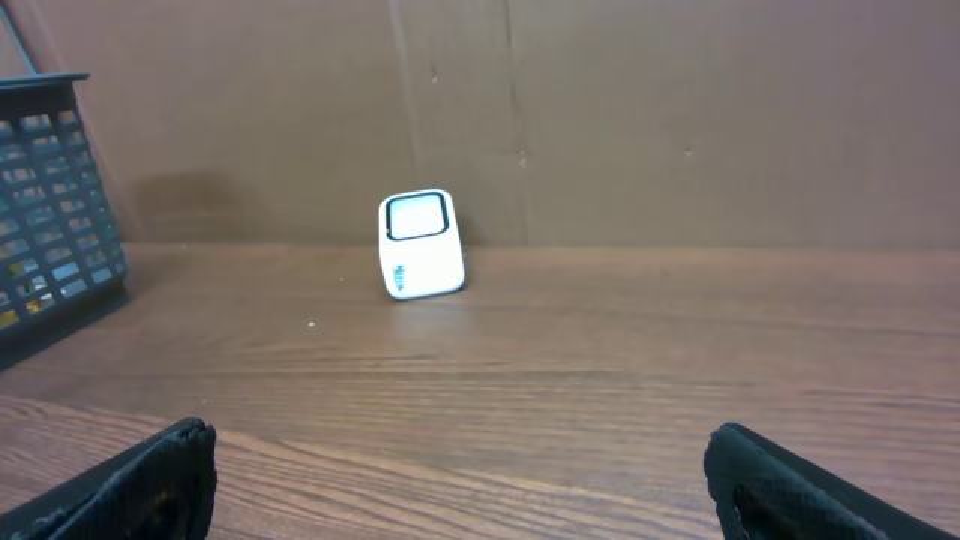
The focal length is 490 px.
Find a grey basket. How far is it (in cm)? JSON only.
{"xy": [62, 254], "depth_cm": 55.3}
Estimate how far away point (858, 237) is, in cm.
52.5
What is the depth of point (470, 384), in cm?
40.3
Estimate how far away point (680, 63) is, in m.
0.51
